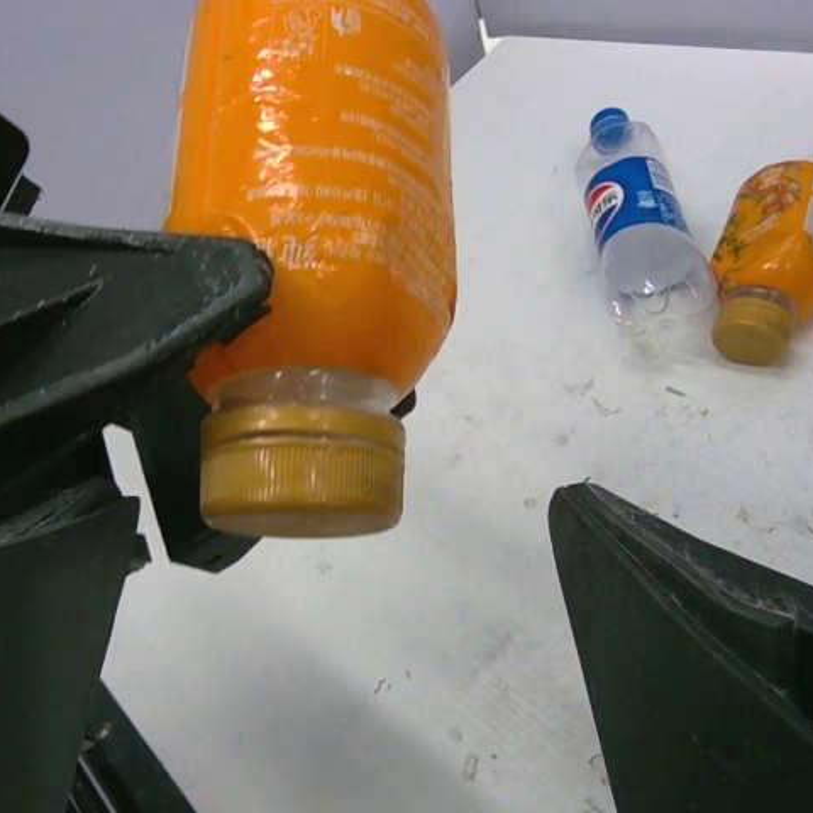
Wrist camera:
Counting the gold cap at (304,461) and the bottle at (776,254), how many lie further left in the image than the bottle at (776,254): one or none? One.
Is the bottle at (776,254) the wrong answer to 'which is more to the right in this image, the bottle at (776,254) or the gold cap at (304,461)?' No.
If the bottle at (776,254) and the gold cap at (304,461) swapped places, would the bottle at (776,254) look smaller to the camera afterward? No.
